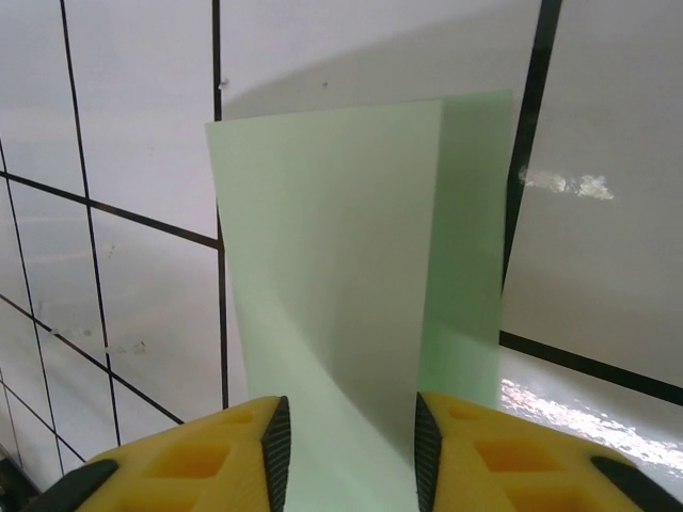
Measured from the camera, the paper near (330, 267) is 5.0 inches away.
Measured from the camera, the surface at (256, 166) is 5.5 inches away.
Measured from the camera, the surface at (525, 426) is 2.8 inches away.
